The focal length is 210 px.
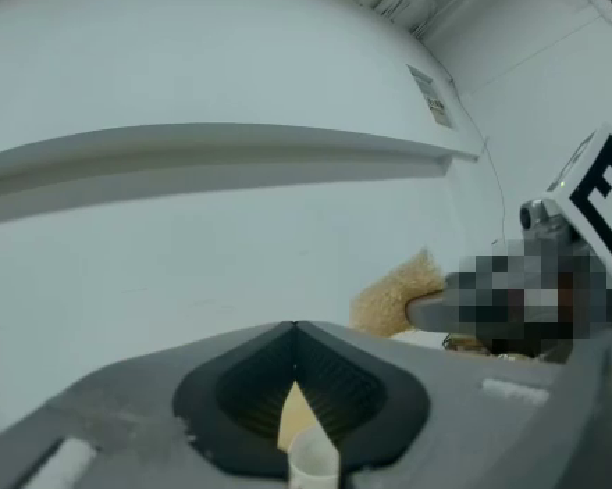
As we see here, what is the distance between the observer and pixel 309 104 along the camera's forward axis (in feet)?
2.09

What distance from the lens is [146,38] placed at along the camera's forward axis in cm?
36.1

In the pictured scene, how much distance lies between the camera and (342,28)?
2.722 ft

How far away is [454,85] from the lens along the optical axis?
4.843ft

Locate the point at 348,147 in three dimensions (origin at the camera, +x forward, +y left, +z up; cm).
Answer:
(87.7, -19.9, 43.1)

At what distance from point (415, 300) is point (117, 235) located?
2.242 ft

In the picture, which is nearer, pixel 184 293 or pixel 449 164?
pixel 184 293

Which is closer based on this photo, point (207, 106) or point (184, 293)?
point (207, 106)

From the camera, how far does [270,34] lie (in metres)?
0.59

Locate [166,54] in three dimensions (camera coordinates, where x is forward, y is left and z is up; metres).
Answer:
(0.400, 0.425, 0.576)

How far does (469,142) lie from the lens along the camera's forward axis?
1.46 metres

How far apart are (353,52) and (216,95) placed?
861 millimetres

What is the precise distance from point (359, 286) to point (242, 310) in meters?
0.48

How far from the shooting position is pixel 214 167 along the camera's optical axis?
0.61m

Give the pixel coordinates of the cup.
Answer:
[313,474]

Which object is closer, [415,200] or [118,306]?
[118,306]

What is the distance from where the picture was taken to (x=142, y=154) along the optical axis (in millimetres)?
491

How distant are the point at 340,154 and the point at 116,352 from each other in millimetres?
1085
